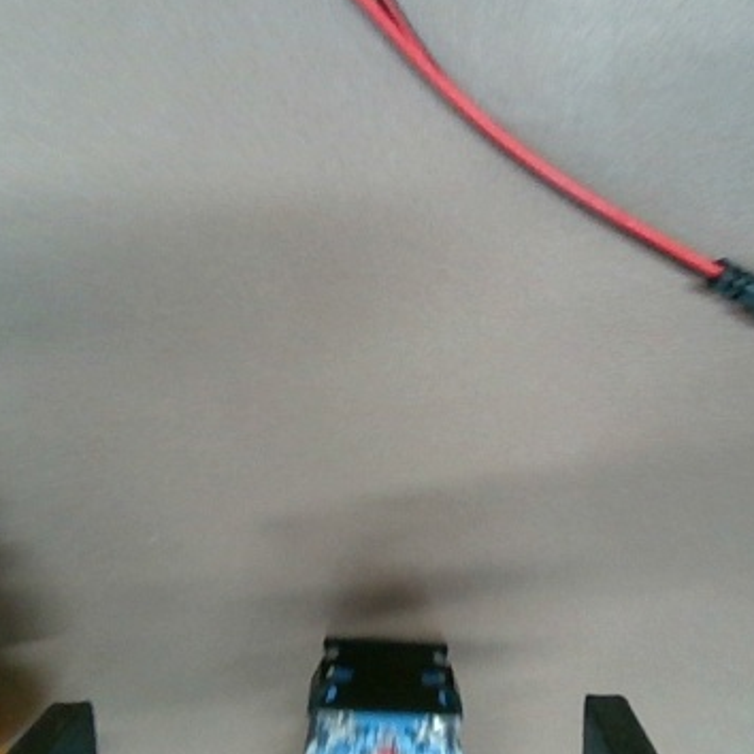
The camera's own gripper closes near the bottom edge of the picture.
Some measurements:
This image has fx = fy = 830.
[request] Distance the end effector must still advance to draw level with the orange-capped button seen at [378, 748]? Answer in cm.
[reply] 2.3
